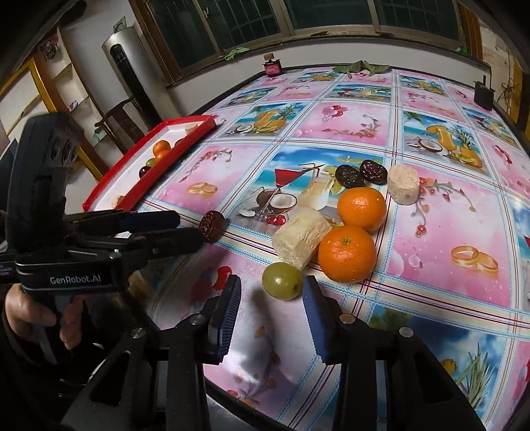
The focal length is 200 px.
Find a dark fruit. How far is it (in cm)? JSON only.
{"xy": [346, 174], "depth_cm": 16.6}
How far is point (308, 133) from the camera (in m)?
0.248
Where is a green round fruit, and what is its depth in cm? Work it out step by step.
Location: (280, 278)
Endpoints: (274, 297), (290, 264)
Size in pixels = √((290 − 274)² + (297 − 264)²) = 37 px
True size ≈ 2.3 cm
Distance from the camera = focal length × true size ÷ size in pixels = 200 × 2.3 ÷ 37 = 12.4 cm
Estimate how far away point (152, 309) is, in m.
0.153
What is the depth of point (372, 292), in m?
0.116
